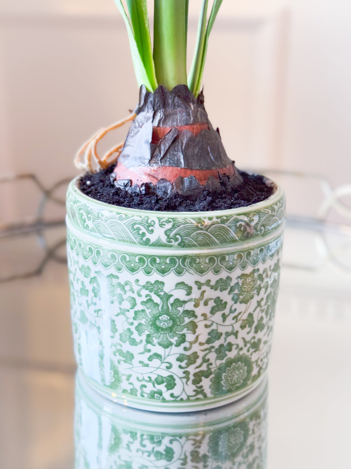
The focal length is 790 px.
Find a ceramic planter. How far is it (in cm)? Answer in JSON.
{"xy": [173, 300], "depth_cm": 55.3}
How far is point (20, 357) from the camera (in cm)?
68.4
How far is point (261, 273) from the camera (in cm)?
57.5
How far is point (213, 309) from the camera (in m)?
0.560
